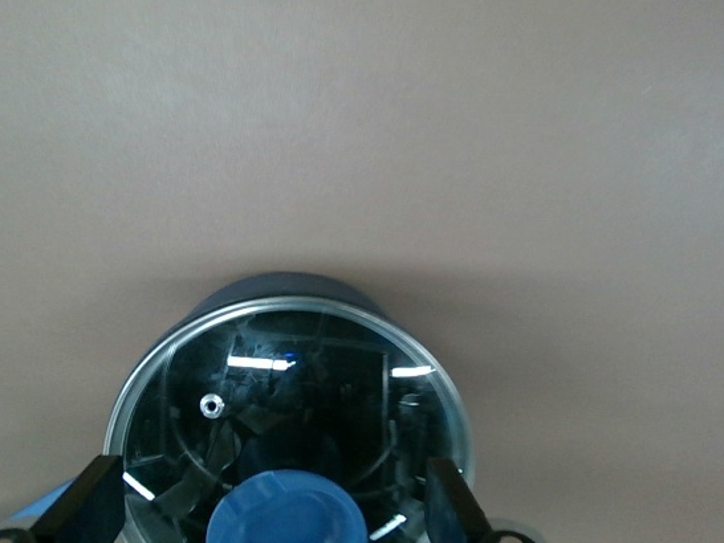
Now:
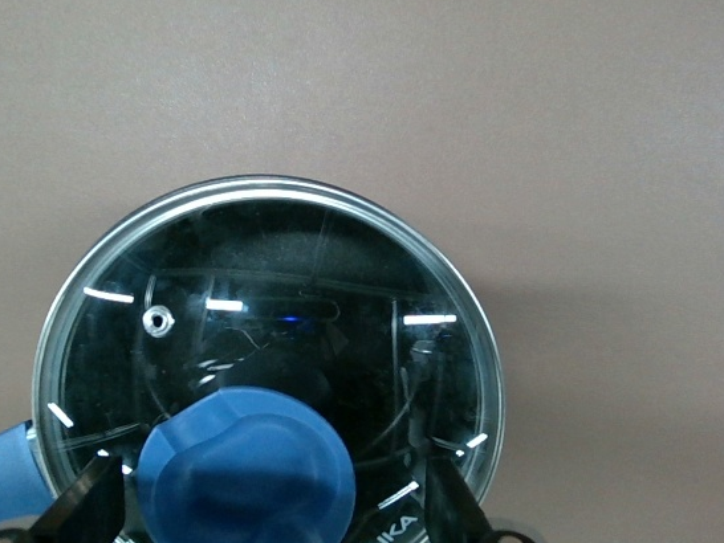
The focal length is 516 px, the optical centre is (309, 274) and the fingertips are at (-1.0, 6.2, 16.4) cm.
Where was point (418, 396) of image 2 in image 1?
[404, 442]
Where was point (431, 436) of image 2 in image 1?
[415, 475]
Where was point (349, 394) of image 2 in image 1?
[346, 435]
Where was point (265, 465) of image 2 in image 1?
[299, 523]
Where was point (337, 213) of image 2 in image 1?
[331, 315]
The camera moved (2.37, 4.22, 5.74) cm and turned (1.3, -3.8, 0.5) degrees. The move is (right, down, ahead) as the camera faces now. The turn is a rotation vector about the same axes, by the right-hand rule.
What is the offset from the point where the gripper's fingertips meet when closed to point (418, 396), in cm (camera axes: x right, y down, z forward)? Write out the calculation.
In image 1: (404, 442)
Lens distortion: small
Corrected for the turn = (404, 442) rotated by (-1.3, 3.8, -0.5) degrees = (442, 457)
Shift in y = 457 − 396 = 61 px
Pixels from centre = 457 − 274 = 183 px
Depth = (focal length × move down − pixels from centre × move ahead) / shift = (516 × 4.22 − 183 × 5.74) / 61 = (2177.52 − 1050.42) / 61 = 1127.1 / 61 = 18.5 cm
Right of the camera = (x − centre x) × depth / focal length = (418 − 309) × 18.5 / 516 = 3.9 cm
Down from the camera = (y − centre y) × depth / focal length = (396 − 274) × 18.5 / 516 = 4.4 cm
Offset = (right, down, depth) − fingertips = (3.9, 4.4, 18.5) − (-1.0, 6.2, 16.4) = (4.9, -1.8, 2.1) cm
Would the fingertips close on that exact spot? no
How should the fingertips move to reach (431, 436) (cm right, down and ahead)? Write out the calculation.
In image 1: (415, 475)
Lens distortion: small
Corrected for the turn = (415, 475) rotated by (-1.3, 3.8, -0.5) degrees = (454, 491)
Shift in y = 491 − 436 = 55 px
Pixels from centre = 491 − 274 = 217 px
Depth = (focal length × move down − pixels from centre × move ahead) / shift = (516 × 4.22 − 217 × 5.74) / 55 = (2177.52 − 1245.58) / 55 = 931.94 / 55 = 16.9 cm
Right of the camera = (x − centre x) × depth / focal length = (431 − 309) × 16.9 / 516 = 4.0 cm
Down from the camera = (y − centre y) × depth / focal length = (436 − 274) × 16.9 / 516 = 5.3 cm
Offset = (right, down, depth) − fingertips = (4.0, 5.3, 16.9) − (-1.0, 6.2, 16.4) = (5.0, -0.9, 0.5) cm
Would the fingertips close on that exact spot? no
